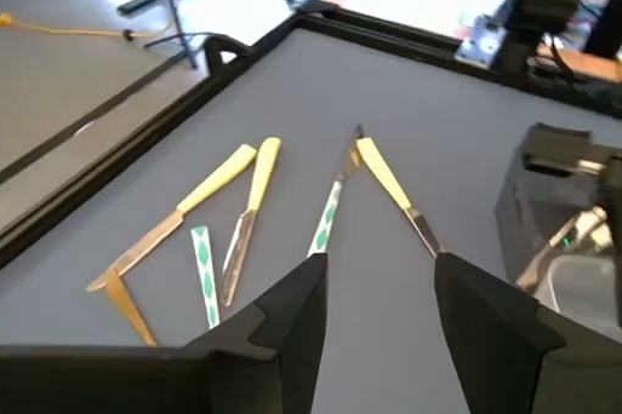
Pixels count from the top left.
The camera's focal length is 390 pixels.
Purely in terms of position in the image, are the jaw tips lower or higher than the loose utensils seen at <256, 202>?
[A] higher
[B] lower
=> [B]
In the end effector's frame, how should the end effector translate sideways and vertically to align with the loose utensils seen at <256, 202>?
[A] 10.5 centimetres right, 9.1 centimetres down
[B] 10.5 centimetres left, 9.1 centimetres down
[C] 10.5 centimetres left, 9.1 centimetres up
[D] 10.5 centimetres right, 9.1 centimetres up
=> [B]
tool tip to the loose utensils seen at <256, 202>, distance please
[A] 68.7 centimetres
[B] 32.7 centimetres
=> [B]
